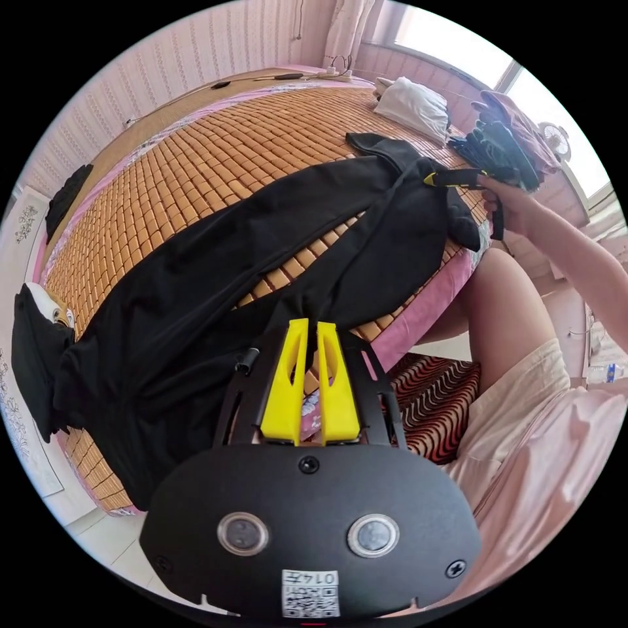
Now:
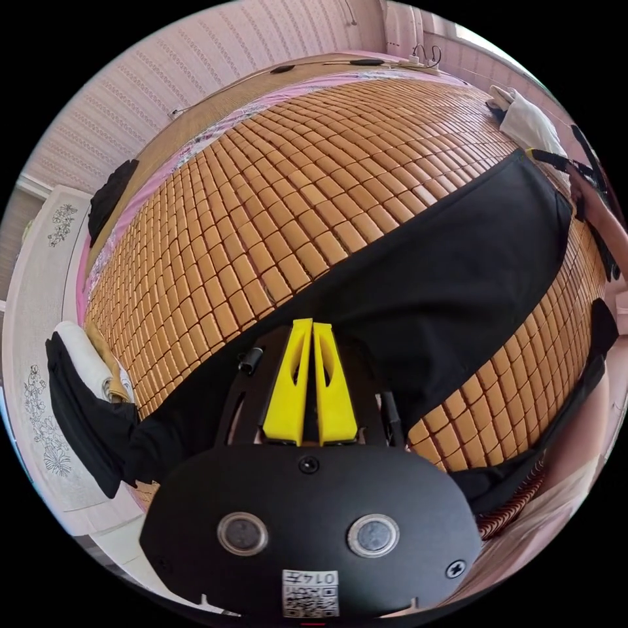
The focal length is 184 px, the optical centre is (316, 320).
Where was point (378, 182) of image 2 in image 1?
[241, 155]
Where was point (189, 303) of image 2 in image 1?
[124, 236]
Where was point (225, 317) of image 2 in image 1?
[143, 235]
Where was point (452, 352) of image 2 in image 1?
[264, 215]
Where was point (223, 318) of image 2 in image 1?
[142, 236]
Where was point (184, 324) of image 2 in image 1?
[118, 249]
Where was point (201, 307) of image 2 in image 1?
[131, 235]
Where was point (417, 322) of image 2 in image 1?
[239, 205]
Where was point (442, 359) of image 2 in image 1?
[256, 219]
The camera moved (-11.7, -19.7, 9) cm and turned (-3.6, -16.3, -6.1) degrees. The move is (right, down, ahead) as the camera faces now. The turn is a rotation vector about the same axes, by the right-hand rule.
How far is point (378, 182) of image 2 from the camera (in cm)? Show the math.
Match in image 1: (241, 155)
Lens distortion: too large to triangulate
Estimated depth: about 18.6 cm
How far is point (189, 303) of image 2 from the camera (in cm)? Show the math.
Match in image 1: (124, 236)
Lens distortion: too large to triangulate
Estimated depth: about 21.1 cm
